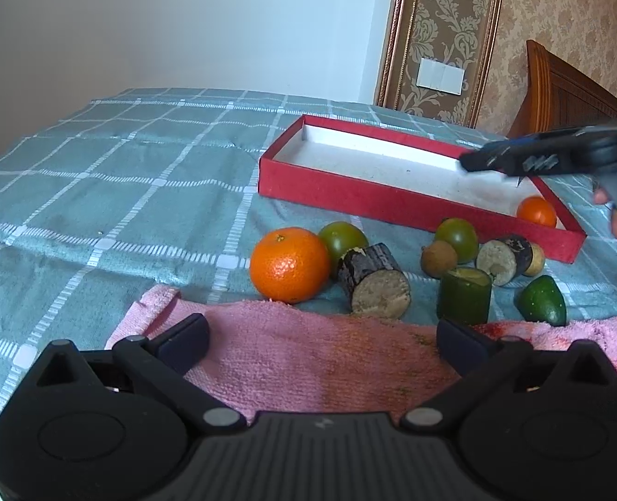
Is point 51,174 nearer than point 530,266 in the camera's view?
No

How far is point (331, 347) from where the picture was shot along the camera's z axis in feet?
0.486

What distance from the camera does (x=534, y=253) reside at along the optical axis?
0.767 ft

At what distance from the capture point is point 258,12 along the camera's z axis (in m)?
0.757

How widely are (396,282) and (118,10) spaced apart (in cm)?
96.3

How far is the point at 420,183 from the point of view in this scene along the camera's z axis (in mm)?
366

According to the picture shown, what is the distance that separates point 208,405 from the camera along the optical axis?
0.067m

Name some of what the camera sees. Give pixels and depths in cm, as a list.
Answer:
- red box (378, 200): 27.2 cm
- checked bedcover (100, 181): 28.6 cm
- pink towel (313, 353): 14.5 cm

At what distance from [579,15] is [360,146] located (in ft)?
5.040

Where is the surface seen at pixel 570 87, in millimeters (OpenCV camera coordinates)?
(1103, -677, 1023)

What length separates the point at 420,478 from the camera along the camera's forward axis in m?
0.045

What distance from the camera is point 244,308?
164mm

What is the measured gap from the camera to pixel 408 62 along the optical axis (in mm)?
860

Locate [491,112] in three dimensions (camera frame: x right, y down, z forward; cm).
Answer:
(68.1, -51.4, 109.0)

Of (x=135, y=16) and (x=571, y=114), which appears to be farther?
(x=571, y=114)

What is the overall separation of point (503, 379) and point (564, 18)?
5.482ft

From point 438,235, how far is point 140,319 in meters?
0.204

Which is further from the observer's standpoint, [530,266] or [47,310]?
[530,266]
